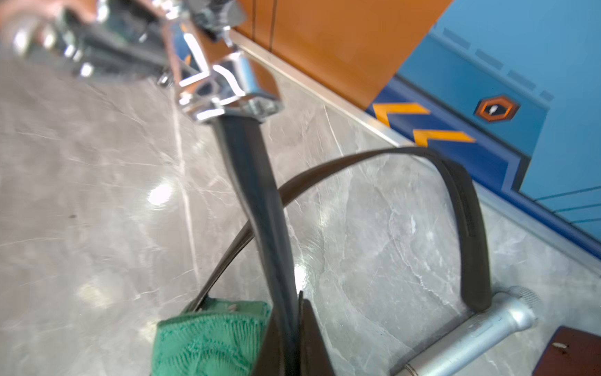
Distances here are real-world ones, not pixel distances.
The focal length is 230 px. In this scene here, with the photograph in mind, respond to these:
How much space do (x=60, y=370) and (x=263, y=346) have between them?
0.330m

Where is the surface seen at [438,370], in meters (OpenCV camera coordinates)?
(0.172, 0.212, 0.306)

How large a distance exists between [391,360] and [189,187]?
13.69 inches

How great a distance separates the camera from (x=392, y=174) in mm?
388

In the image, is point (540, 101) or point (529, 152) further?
point (529, 152)

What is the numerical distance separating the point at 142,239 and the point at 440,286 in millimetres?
420

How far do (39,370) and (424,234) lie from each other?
1.636 feet

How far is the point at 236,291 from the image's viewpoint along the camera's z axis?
29.8 cm

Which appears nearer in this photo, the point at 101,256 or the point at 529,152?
the point at 101,256

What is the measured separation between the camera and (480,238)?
383mm

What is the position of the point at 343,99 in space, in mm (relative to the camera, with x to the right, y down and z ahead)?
(74, -145, 406)

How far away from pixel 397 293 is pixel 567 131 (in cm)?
29.0

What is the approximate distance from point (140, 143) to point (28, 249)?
164 mm

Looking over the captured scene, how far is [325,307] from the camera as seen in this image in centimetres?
31.8

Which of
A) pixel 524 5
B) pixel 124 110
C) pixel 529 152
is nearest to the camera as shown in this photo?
pixel 524 5

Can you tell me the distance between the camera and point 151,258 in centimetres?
28.7

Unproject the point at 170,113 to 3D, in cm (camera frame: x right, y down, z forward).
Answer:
(-19.3, -10.3, 33.4)

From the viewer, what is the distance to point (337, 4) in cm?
29.8

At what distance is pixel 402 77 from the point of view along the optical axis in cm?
34.1

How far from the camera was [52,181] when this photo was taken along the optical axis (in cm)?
28.2

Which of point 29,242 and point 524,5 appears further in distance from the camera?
point 29,242

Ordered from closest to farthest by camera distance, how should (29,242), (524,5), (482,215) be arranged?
(524,5)
(29,242)
(482,215)

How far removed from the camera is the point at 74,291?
0.862ft
